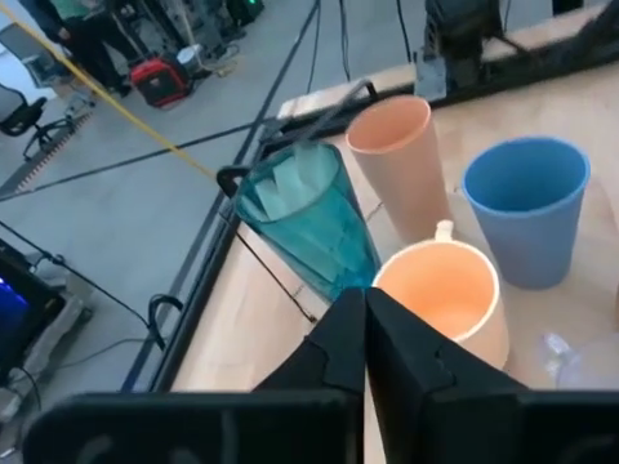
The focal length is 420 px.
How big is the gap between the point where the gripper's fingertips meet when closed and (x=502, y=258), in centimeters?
25.0

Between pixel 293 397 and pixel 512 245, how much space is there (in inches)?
11.63

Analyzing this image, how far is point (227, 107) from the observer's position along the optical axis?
338.6 cm

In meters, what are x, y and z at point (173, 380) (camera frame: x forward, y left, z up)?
(0.503, 0.162, -0.178)

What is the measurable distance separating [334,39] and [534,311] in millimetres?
3507

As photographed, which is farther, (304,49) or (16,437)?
(304,49)

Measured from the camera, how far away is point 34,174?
4.320 metres

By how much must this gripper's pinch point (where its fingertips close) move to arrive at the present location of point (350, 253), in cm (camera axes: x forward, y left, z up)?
(22.5, -1.8, 0.3)

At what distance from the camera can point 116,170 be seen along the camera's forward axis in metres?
3.424

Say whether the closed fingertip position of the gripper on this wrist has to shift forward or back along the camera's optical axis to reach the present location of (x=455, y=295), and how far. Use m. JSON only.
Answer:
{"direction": "forward", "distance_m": 0.205}

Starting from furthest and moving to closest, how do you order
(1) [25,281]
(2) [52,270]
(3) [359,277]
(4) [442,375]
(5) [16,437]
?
(2) [52,270] > (1) [25,281] > (5) [16,437] > (3) [359,277] > (4) [442,375]

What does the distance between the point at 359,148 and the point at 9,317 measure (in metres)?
2.201

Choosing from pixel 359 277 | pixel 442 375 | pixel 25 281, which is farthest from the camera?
pixel 25 281

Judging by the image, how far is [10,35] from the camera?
179.99 inches

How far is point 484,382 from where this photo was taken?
59mm

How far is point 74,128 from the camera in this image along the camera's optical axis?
4.820 metres

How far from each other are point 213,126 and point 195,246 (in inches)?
55.63

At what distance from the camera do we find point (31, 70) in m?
4.660

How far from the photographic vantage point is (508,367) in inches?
11.82

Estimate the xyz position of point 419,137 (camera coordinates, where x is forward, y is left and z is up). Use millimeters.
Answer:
(331, -88, 76)

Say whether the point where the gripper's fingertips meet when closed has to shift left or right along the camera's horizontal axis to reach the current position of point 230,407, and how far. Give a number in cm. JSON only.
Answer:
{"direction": "left", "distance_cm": 2.1}

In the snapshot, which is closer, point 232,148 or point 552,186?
point 552,186

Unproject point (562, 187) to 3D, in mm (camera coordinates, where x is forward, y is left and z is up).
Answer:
(301, -188, 33)

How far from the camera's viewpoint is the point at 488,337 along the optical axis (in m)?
0.252

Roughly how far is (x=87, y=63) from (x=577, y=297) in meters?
5.063

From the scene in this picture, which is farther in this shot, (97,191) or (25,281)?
(97,191)

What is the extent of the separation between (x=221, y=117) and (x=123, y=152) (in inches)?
38.70
